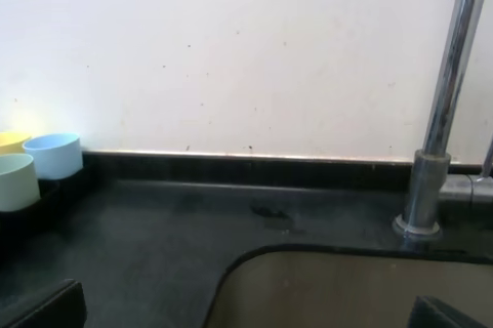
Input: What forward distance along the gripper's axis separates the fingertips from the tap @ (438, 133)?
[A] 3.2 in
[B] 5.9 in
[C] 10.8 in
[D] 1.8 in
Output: C
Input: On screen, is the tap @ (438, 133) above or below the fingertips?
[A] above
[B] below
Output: A
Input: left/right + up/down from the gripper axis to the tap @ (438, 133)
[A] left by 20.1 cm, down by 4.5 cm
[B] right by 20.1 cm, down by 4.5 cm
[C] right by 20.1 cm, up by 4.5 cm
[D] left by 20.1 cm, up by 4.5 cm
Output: B
